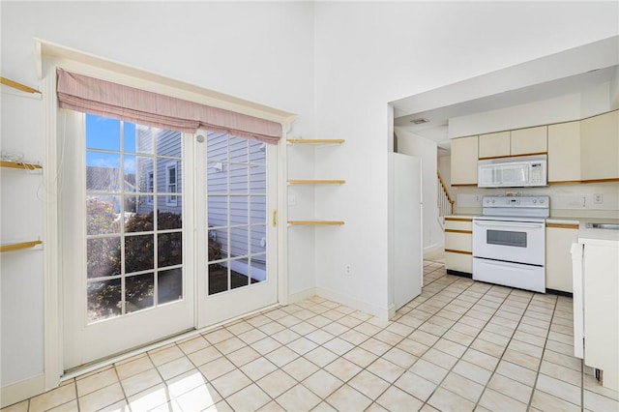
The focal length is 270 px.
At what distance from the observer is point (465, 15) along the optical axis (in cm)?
233

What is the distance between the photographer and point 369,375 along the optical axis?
1.94m

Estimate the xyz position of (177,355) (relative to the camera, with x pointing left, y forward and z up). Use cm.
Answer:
(105, 218, -119)

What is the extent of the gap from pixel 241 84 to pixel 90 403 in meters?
2.76

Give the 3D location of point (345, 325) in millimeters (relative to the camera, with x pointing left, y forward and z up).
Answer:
(-359, 2719, -1184)

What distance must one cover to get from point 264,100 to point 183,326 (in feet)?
7.86

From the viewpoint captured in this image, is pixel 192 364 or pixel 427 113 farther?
pixel 427 113

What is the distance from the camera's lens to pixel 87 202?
2.03 meters

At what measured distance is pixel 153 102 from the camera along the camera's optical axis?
2.21 m

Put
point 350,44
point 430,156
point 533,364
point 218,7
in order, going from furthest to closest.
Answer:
point 430,156 > point 350,44 > point 218,7 > point 533,364

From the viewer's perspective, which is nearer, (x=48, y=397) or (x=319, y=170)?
(x=48, y=397)

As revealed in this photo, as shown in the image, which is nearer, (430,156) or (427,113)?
(427,113)

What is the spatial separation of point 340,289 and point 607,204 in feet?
12.0

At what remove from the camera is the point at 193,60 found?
8.12ft

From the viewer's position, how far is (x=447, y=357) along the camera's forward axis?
2.15 m

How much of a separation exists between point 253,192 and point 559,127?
410cm

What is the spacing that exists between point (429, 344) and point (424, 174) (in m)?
3.84

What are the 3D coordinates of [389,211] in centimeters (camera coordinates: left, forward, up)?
(-83, 286, -6)

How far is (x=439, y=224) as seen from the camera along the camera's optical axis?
21.1ft

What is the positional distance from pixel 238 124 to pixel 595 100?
427cm

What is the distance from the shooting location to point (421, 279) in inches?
142

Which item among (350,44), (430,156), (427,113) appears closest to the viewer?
(350,44)

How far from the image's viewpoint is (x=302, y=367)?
2031 millimetres
